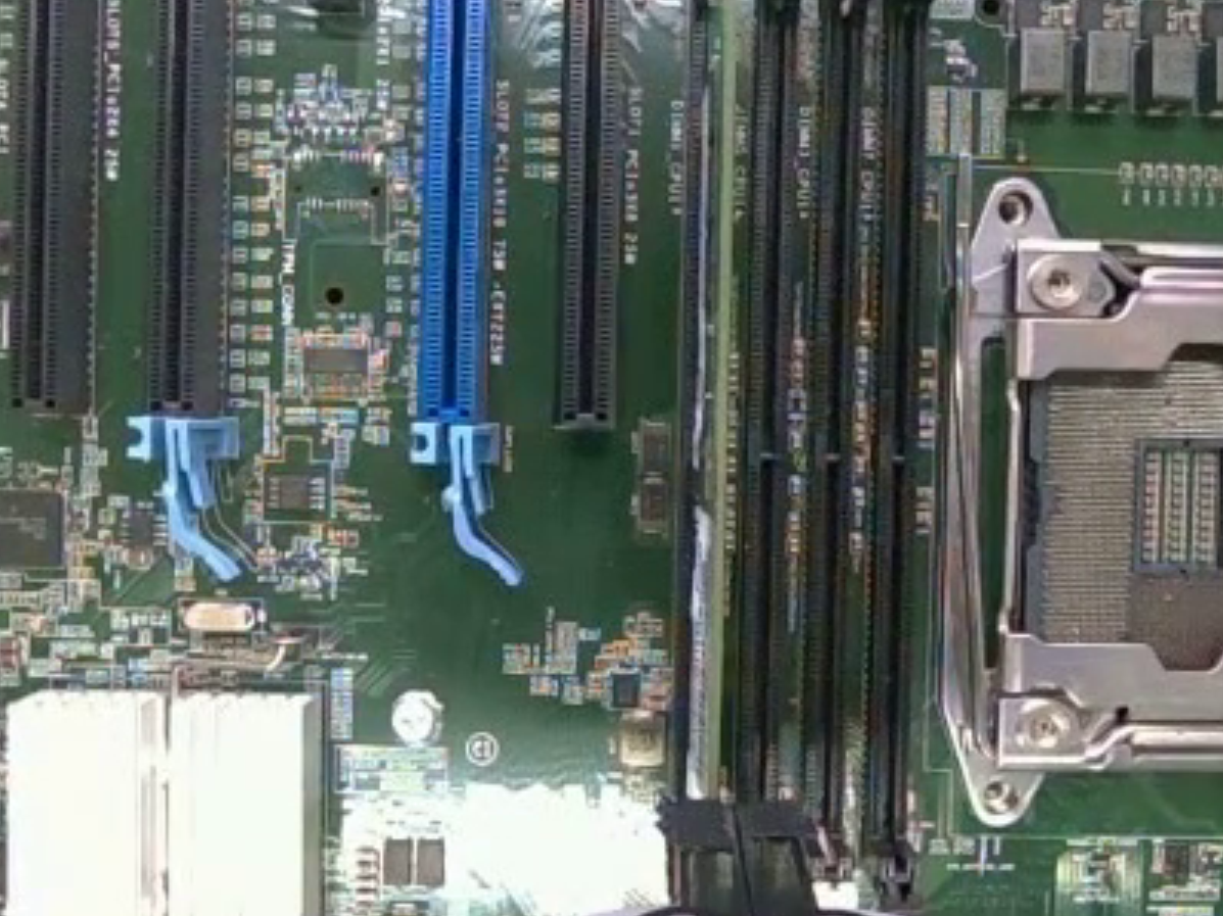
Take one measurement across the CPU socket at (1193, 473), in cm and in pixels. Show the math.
True size ≈ 8.3 cm
Opposite edges: (1193, 246), (1193, 767)
Size in the image = 767 - 246 = 521 px
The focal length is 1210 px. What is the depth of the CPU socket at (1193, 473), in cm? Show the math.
Distance from the camera = focal length × true size / size in the image = 1210 × 8.3 / 521 = 19.3 cm
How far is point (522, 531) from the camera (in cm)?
19.1
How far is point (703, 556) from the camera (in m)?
0.19
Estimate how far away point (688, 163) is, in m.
0.19
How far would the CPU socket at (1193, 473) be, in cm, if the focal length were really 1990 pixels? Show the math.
Distance from the camera = focal length × true size / size in the image = 1990 × 8.3 / 521 = 31.7 cm
